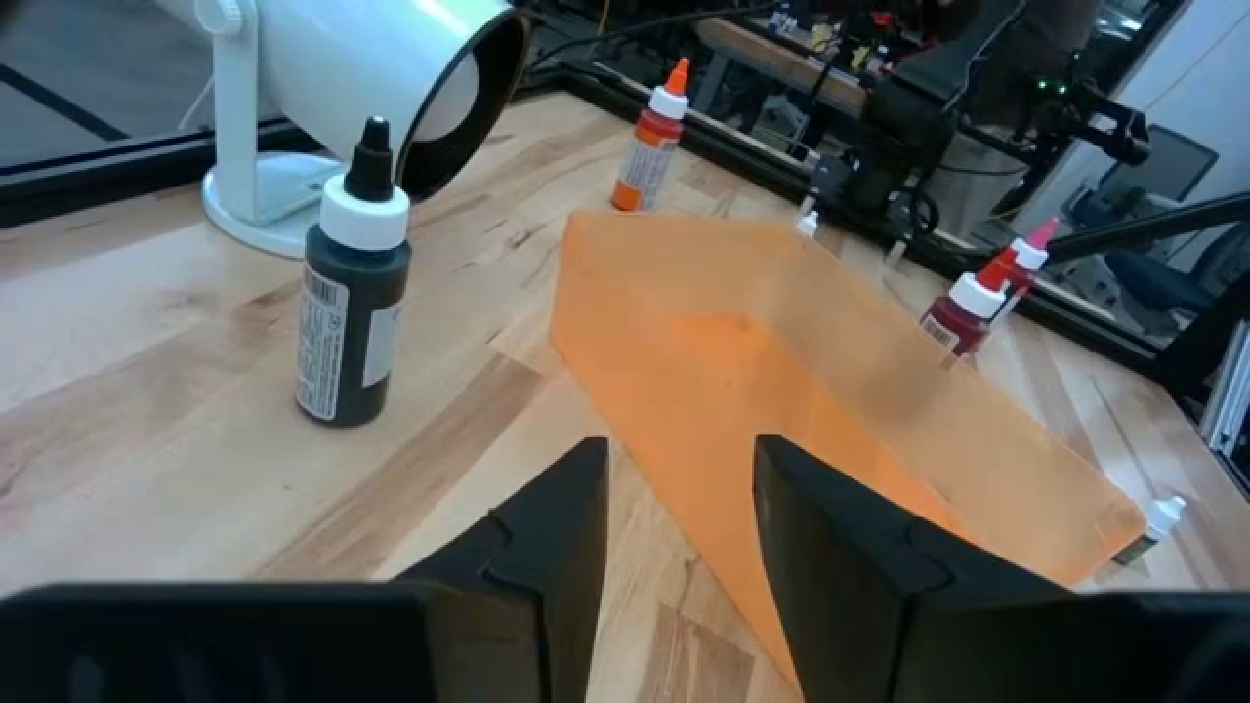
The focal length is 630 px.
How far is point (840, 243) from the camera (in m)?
0.661
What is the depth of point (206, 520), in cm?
20.7
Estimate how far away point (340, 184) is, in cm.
20.7
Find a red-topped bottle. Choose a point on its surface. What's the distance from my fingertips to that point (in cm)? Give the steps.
Where the fingertips would meet: pixel (687, 468), depth ≈ 11.0 cm
Red-topped bottle: pixel (958, 319), depth ≈ 37.8 cm
Forward = object depth - fingertip depth = 37.8 - 11.0 = 26.8 cm
Right of the fingertips ≈ 18.7 cm
Down from the fingertips ≈ -4.2 cm
Total distance = √(forward² + right² + down²) = √(26.8² + 18.7² + (-4.2)²) = 32.9 cm
